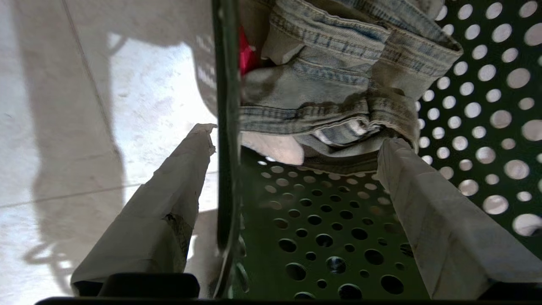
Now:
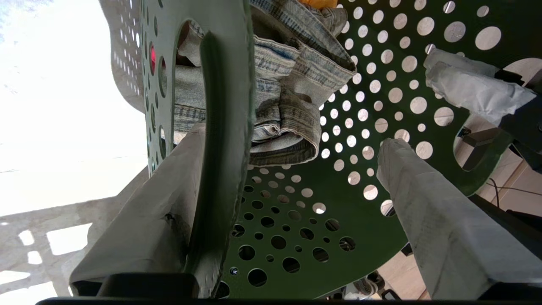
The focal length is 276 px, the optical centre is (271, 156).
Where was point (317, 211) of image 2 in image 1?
hidden
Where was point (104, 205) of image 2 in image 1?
[205, 218]
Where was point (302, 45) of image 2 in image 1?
[391, 27]
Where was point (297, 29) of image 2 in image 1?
[384, 16]
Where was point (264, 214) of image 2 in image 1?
[359, 222]
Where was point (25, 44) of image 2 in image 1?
[145, 78]
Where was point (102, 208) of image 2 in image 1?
[201, 221]
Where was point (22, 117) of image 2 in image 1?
[142, 139]
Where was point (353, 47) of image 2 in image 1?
[454, 28]
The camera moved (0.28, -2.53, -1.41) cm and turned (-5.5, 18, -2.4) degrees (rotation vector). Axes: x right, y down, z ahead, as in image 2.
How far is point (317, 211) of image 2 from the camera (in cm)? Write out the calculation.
Same point in image 1: hidden, so can't triangulate
Depth by eye: about 33.8 cm
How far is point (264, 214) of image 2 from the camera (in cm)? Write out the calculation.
Same point in image 1: (359, 222)
Lens distortion: small
With the camera's turn undone = (359, 222) rotated by (5.5, -18, 2.4) degrees = (267, 194)
Parallax in y = 194 - 214 = -20 px
Pixels from centre = 194 - 156 = 38 px
Depth = (focal length * move down - pixels from centre * move ahead) / parallax = (276 * (-2.53) - 38 * (-1.41)) / (-20) = (-698.28 - (-53.58)) / (-20) = -644.7 / (-20) = 32.2 cm
